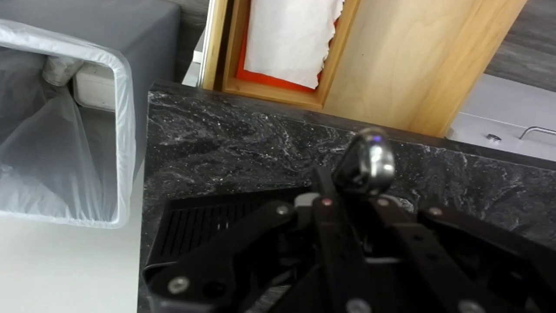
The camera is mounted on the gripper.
how far away is the lined bin @ (124,143) from the camera in this shot
Write numbers in words. Five hundred fifty-six millimetres
how far away is point (186,115) from the camera in this shot
Write numbers in words. Three hundred sixty-eight millimetres
how far away is point (60,37) from the camera in this shot
Write numbers in words. Four hundred sixty-three millimetres
how far away is point (209,32) from the camera in this shot
Write numbers in words. Four hundred six millimetres
how far away is point (1,13) from the camera in this shot
Write numbers in words. Five hundred six millimetres
how far away is point (130,41) from the camera in this shot
Write numbers in words. Five hundred eighty-four millimetres
Tell which is farther away: point (424,49) or point (528,62). Point (528,62)
how far is it point (186,115) to point (60,37)
Write numbers in words. Two hundred sixty-four millimetres
